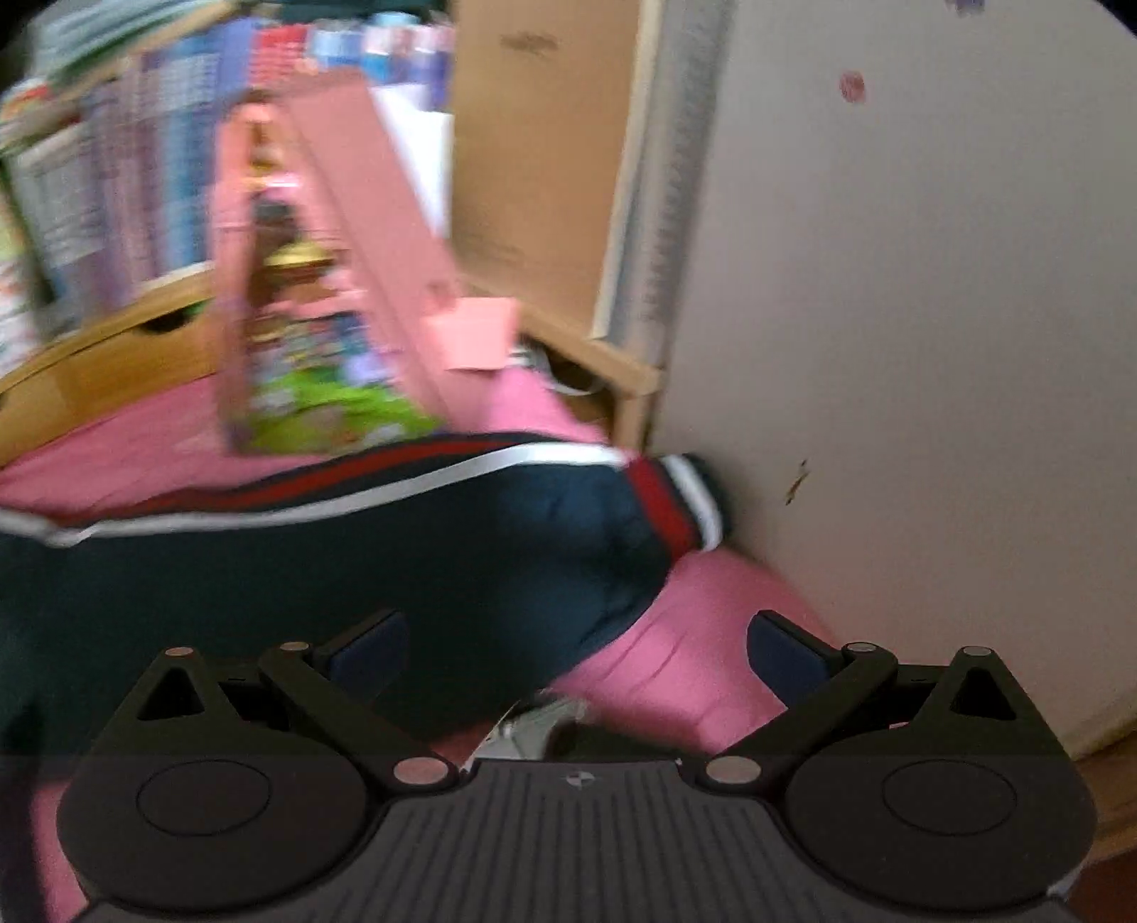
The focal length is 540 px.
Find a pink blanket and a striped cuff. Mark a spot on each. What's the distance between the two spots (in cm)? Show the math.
Pink blanket: pixel (676, 677), depth ~ 22.6 cm
Striped cuff: pixel (681, 498), depth ~ 26.5 cm
Offset across the image ~ 8.0 cm
Depth offset = 26.5 - 22.6 = 3.9 cm
Total distance = sqrt(offset across the image**2 + depth offset**2) = sqrt(8.0**2 + 3.9**2) = 8.9 cm
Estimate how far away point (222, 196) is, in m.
0.182
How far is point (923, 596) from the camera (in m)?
0.204
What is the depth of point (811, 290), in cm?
20.7
